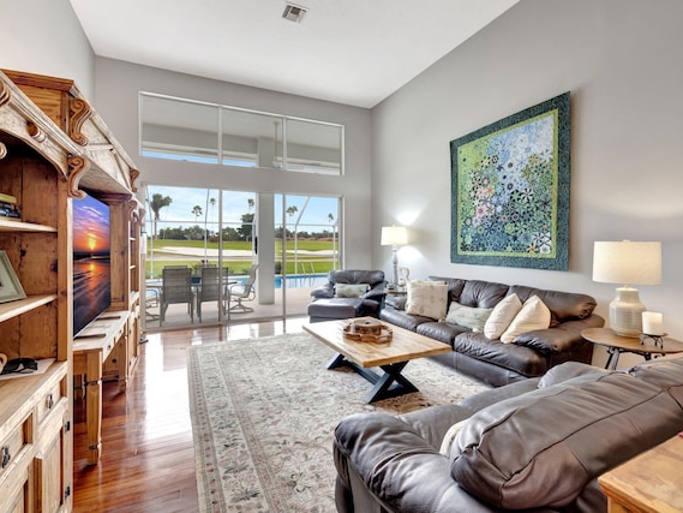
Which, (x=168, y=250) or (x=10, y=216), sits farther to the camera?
(x=168, y=250)

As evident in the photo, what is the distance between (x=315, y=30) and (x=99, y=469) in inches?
185

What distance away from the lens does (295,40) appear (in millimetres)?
4260

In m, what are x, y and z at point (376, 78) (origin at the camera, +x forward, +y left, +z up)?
(5.37, -0.55, 2.86)

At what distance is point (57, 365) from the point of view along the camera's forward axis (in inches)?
55.2

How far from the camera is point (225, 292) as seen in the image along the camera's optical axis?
216 inches

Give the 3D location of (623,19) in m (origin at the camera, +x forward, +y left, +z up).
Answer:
(2.89, -2.37, 1.99)

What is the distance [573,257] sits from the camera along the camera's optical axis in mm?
3274

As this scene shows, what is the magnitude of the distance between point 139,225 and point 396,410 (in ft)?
10.4

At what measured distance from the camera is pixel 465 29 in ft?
13.7

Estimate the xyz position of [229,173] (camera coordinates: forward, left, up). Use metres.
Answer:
(5.46, 1.87, 1.38)

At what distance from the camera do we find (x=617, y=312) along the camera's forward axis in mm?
2474

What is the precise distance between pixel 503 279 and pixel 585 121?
5.76 ft

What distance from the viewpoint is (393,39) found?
4.31 metres

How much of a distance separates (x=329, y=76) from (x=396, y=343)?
14.3ft

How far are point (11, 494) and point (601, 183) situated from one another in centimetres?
420

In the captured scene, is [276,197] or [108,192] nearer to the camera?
[108,192]

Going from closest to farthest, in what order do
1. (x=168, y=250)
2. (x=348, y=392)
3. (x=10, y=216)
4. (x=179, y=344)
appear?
(x=10, y=216) → (x=348, y=392) → (x=179, y=344) → (x=168, y=250)

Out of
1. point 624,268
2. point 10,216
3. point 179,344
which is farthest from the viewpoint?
point 179,344

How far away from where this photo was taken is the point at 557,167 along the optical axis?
336cm

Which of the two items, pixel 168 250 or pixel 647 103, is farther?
pixel 168 250

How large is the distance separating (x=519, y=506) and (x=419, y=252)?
15.5 ft

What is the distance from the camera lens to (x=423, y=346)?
2749 mm
